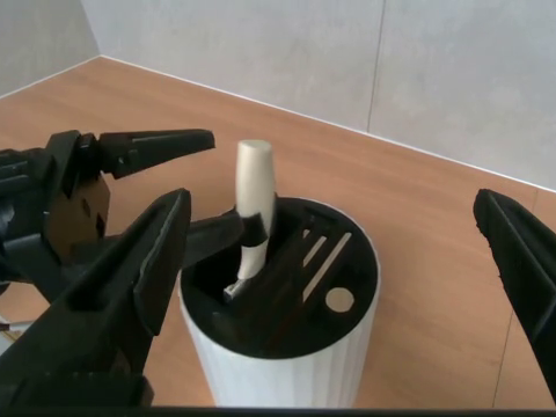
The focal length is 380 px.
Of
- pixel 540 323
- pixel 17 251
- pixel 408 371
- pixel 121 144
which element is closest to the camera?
pixel 540 323

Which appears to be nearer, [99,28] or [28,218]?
[28,218]

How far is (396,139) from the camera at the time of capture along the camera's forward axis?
2.149 feet

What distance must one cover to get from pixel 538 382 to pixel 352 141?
0.469m

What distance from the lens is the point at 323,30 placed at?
1.994 feet

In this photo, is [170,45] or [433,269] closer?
[433,269]

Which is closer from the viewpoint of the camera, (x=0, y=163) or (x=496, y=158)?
(x=0, y=163)

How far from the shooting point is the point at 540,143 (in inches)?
20.38

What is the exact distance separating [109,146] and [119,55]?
81.8cm

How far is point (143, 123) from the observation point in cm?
79.4

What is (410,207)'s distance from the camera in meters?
0.565

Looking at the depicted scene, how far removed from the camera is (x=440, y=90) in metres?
0.557

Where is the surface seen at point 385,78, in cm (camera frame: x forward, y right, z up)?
(60.0, 17.3, 21.1)

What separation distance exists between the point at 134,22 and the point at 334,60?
49.8 centimetres

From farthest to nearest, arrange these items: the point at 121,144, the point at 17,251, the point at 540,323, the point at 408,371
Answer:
the point at 408,371
the point at 121,144
the point at 17,251
the point at 540,323

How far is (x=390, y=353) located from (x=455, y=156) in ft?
1.189

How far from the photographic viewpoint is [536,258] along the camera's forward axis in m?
0.091

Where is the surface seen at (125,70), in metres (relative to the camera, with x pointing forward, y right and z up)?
(0.976, -0.378, 0.347)

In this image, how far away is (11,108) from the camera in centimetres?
89.9

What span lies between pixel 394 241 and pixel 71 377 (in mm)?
492

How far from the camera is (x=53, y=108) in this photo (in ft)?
2.932

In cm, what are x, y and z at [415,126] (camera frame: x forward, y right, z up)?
(61.9, 23.0, 13.7)

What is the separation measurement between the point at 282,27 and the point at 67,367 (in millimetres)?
673
